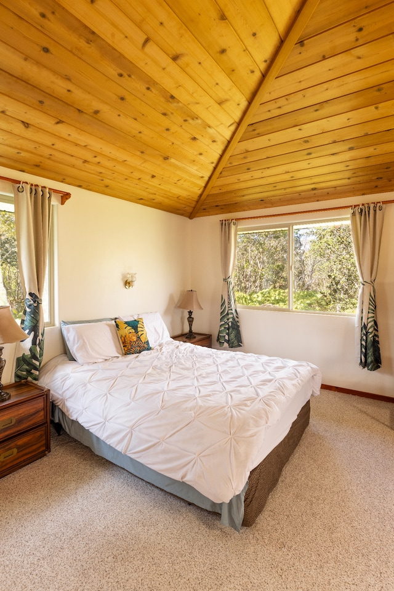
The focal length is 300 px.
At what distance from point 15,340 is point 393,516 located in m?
2.68

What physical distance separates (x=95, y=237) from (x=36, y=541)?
2644 millimetres

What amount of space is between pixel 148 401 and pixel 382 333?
113 inches

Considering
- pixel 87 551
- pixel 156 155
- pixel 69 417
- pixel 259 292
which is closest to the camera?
pixel 87 551

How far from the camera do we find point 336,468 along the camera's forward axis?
2193 mm

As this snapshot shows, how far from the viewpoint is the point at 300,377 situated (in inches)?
93.7

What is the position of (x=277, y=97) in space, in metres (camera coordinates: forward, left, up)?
(2.60, -0.70, 1.74)

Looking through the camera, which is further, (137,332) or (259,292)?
(259,292)

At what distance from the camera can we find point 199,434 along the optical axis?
1.61 m

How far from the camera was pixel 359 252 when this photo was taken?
3.41 metres

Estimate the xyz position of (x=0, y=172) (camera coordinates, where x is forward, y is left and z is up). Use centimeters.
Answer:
(254, 168, 106)

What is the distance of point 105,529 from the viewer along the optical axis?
1652 millimetres

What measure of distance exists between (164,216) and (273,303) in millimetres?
2021

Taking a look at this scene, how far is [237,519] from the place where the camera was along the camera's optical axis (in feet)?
5.15

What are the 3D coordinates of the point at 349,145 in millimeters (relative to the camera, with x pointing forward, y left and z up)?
(2859, -1472, 1448)

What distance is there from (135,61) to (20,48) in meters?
0.69

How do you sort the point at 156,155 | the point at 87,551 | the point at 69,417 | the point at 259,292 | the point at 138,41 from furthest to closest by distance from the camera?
the point at 259,292, the point at 156,155, the point at 69,417, the point at 138,41, the point at 87,551

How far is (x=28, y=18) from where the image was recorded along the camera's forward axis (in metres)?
1.61

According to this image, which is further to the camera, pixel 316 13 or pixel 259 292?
pixel 259 292

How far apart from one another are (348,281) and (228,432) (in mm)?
2838

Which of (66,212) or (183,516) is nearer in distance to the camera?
(183,516)

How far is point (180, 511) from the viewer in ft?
5.82

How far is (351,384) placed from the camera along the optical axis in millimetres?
3609
